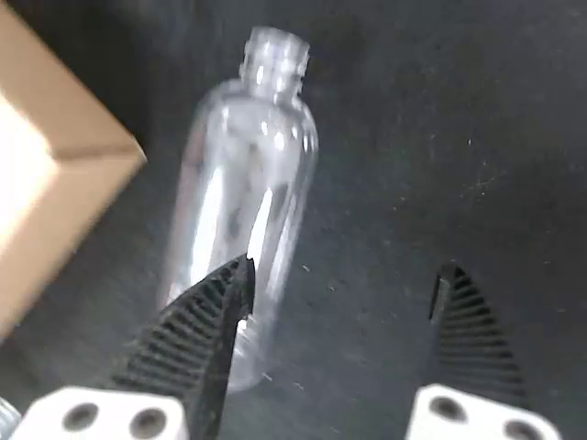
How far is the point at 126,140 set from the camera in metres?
0.157

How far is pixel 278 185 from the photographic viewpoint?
6.25 inches

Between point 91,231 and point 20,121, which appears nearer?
point 20,121

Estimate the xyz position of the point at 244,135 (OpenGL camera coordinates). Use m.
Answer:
(-0.016, 0.030, -0.156)

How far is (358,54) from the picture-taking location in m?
0.145

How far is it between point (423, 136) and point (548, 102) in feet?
0.134

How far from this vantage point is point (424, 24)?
0.457 ft

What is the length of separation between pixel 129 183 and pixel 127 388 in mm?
103

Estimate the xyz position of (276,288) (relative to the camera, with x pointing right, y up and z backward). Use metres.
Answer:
(-0.005, -0.030, -0.171)

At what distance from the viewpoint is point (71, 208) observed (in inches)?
5.77

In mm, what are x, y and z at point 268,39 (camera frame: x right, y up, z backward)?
(-7, 62, -147)

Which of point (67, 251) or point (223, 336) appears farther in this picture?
point (67, 251)

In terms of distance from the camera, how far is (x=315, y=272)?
16.7cm

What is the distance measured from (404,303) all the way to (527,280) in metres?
0.045

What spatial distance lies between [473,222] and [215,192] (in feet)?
0.319

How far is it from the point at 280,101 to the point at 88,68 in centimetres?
7.5

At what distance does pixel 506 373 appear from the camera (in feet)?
0.273

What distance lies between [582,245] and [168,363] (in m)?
0.144

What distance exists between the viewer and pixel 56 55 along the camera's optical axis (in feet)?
0.525

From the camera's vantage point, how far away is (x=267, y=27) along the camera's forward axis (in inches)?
5.78
